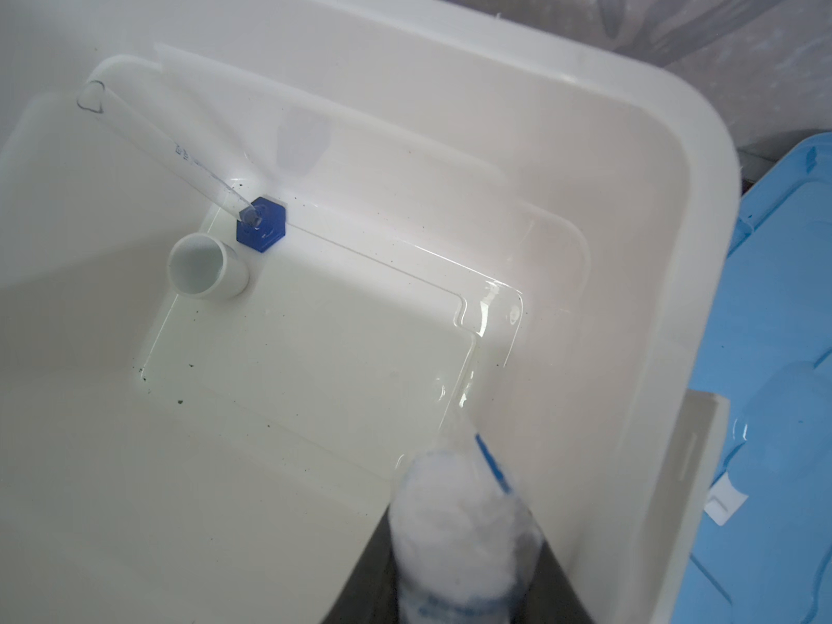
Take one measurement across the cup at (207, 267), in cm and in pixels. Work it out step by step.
True span ≈ 4.4 cm
Edges: (203, 298), (212, 237)
Apparent span = √((212 - 203)² + (298 - 237)²) = 62 px
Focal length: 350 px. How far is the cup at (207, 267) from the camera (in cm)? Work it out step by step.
Distance from the camera = focal length · true span / apparent span = 350 · 4.4 / 62 = 24.8 cm
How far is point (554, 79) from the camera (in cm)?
9.7
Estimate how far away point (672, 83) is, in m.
0.10
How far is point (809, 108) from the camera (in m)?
0.24
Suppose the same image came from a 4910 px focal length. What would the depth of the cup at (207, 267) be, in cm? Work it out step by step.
Distance from the camera = focal length · true span / apparent span = 4910 · 4.4 / 62 = 348.5 cm
